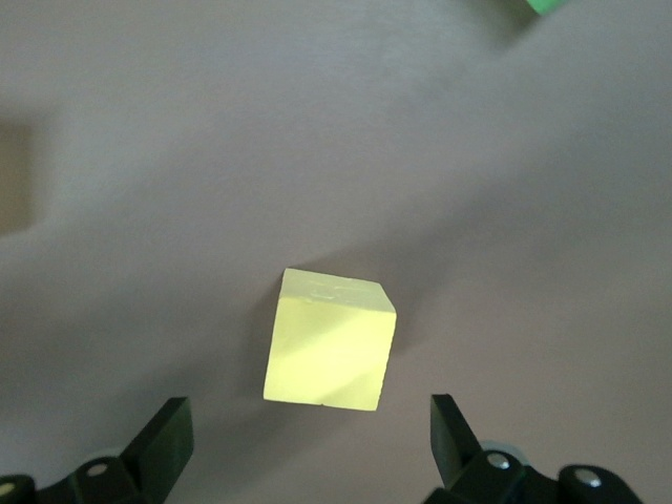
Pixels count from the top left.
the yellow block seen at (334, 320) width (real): 0.06 m
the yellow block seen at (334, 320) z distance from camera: 0.20 m
